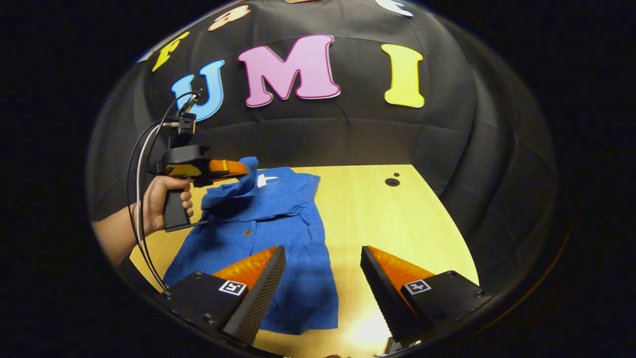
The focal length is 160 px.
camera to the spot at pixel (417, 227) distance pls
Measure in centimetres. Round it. 33cm.
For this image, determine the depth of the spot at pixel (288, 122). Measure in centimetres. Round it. 54cm.
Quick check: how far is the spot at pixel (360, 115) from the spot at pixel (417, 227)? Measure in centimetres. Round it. 44cm.
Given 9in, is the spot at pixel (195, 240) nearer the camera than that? No.
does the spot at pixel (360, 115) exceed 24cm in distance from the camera Yes.
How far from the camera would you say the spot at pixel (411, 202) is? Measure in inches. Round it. 16in.
